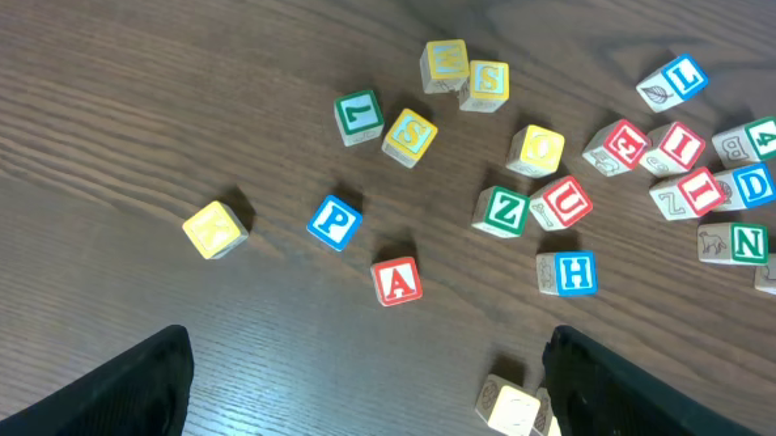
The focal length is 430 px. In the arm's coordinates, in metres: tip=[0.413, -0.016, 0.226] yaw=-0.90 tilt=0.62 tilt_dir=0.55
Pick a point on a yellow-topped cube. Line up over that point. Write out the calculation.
Yellow-topped cube: at (445, 67)
Spot straight below the gripper: (336, 293)
Offset right in the picture ≈ 0.078 m
Offset up in the picture ≈ 0.171 m
Picture right, in the arm's axes = (cos(yaw), sin(yaw)) = (cos(-0.90), sin(-0.90)) = (0.622, -0.783)
Picture up, in the arm's axes = (-sin(yaw), cos(yaw)) = (0.783, 0.622)
Move = offset right * picture right + offset up * picture up = 0.078 * (0.622, -0.783) + 0.171 * (0.783, 0.622) = (0.182, 0.045) m
New position = tip + move = (0.413, -0.016) + (0.182, 0.045) = (0.595, 0.029) m
Distance to move = sqrt(0.182^2 + 0.045^2) = 0.187 m
Lined up before moving (within 0.02 m)? 0.187 >= 0.02, so no
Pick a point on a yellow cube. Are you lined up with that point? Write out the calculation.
Yellow cube: at (410, 136)
Spot straight below the gripper: (336, 293)
Offset right in the picture ≈ 0.051 m
Offset up in the picture ≈ 0.115 m
Picture right, in the arm's axes = (cos(yaw), sin(yaw)) = (cos(-0.90), sin(-0.90)) = (0.622, -0.783)
Picture up, in the arm's axes = (-sin(yaw), cos(yaw)) = (0.783, 0.622)
Move = offset right * picture right + offset up * picture up = 0.051 * (0.622, -0.783) + 0.115 * (0.783, 0.622) = (0.122, 0.032) m
New position = tip + move = (0.413, -0.016) + (0.122, 0.032) = (0.535, 0.016) m
Distance to move = sqrt(0.122^2 + 0.032^2) = 0.126 m
Lined up (within 0.02 m)? 0.126 >= 0.02, so no
